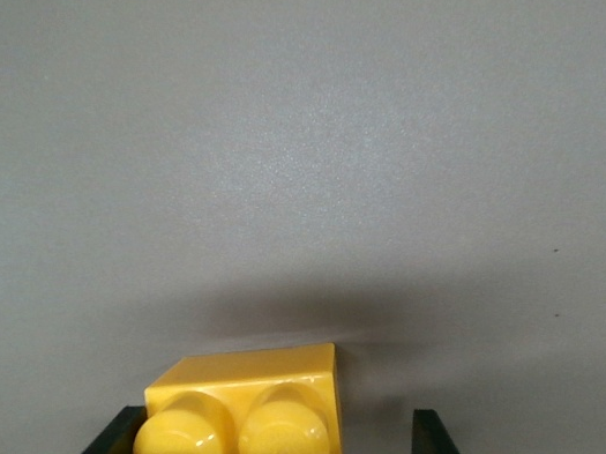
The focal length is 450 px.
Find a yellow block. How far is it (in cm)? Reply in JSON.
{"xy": [252, 421], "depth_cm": 13.5}
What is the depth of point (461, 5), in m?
0.172
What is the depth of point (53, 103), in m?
0.181
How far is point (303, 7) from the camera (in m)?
0.175
